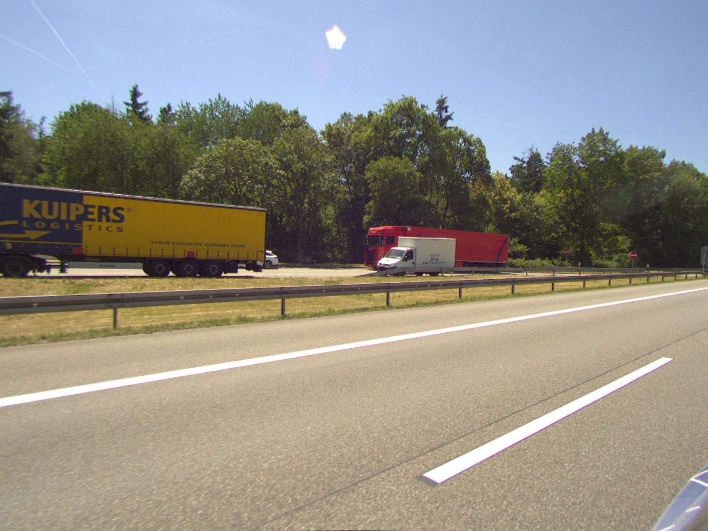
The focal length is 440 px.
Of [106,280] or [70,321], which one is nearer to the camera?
[70,321]

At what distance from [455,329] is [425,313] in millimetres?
2579

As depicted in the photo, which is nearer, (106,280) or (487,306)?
(487,306)

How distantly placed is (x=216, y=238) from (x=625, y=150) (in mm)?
68858

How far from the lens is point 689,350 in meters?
7.33

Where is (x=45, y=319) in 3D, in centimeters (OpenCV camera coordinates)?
(-865, 146, 1228)

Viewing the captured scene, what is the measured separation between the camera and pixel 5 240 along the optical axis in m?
18.6

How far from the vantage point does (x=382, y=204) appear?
46161 mm

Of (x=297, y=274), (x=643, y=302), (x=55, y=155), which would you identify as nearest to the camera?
(x=643, y=302)

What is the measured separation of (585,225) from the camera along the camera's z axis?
7277 cm

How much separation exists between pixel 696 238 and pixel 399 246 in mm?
73178

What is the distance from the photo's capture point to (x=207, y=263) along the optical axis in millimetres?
23383

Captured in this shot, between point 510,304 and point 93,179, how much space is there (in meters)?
39.5

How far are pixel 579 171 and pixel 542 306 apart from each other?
68670mm

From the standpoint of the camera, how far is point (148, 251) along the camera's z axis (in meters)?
21.7

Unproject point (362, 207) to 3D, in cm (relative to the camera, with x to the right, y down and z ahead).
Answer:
(103, -696, 5429)

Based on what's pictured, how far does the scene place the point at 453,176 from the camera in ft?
190

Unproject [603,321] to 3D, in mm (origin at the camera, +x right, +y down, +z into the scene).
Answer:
(6003, 1301, 10613)

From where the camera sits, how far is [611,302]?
1595 cm

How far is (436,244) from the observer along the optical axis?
33163mm

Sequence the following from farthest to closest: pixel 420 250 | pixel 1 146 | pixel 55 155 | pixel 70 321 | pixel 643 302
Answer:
pixel 1 146 → pixel 55 155 → pixel 420 250 → pixel 643 302 → pixel 70 321

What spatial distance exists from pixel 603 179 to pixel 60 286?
73.3 metres

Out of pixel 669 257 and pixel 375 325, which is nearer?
pixel 375 325
